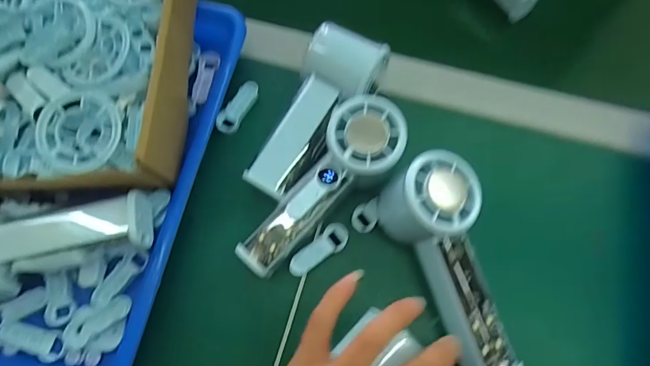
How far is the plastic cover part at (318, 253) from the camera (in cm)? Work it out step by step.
Edges: (292, 274), (346, 227)
True span ≈ 5.7 cm
Span in pixels = √((346 − 292)² + (274 − 227)²) = 72 px
Focal length ≈ 420 px
Distance = focal length × true span ÷ span in pixels = 420 × 5.7 ÷ 72 = 33.2 cm
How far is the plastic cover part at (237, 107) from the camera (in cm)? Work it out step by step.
Edges: (254, 81), (221, 132)
True span ≈ 5.3 cm
Span in pixels = √((254 − 221)² + (132 − 81)²) = 61 px
Distance = focal length × true span ÷ span in pixels = 420 × 5.3 ÷ 61 = 36.5 cm
